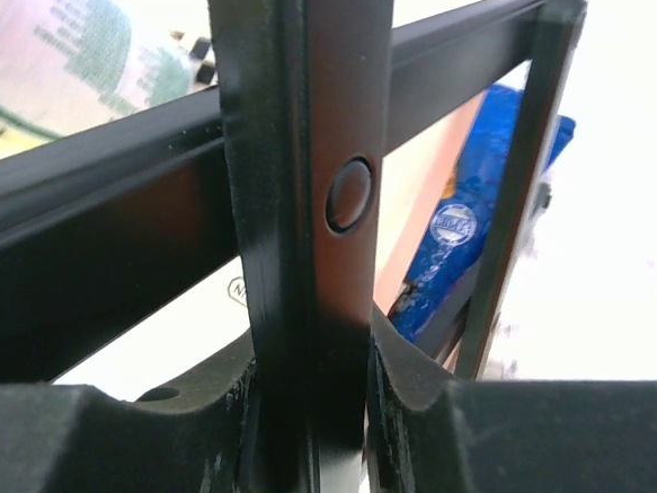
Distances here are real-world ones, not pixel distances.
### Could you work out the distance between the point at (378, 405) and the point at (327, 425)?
About 2.2 cm

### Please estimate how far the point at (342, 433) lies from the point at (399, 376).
About 2.6 cm

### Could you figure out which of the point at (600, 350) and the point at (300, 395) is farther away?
The point at (600, 350)

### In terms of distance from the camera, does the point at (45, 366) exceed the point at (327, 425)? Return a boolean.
False

